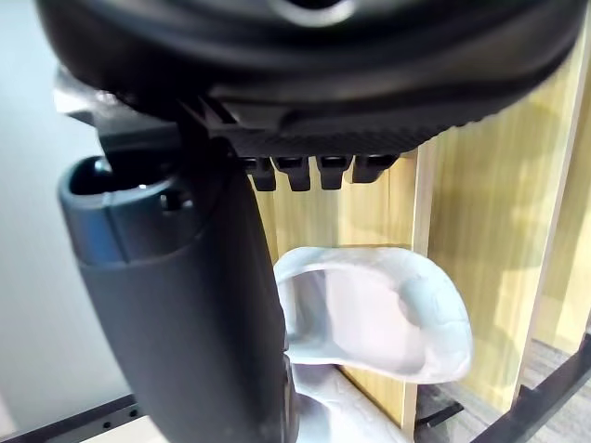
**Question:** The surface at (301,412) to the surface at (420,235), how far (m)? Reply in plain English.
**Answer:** The straight-line distance between the surface at (301,412) and the surface at (420,235) is 0.16 m.

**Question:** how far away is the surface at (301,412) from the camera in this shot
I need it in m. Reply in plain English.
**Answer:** Along the camera's viewing axis, the surface at (301,412) is 0.20 m out.

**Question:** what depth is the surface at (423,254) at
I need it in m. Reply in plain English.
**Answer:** In this image, the depth of the surface at (423,254) is roughly 0.15 m.

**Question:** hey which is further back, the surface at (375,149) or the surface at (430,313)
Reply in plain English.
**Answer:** Between the surface at (430,313) and the surface at (375,149), the one that lies farther from the camera is the surface at (430,313).

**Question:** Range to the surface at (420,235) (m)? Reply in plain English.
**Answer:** From the lens, the surface at (420,235) is about 0.14 m away.

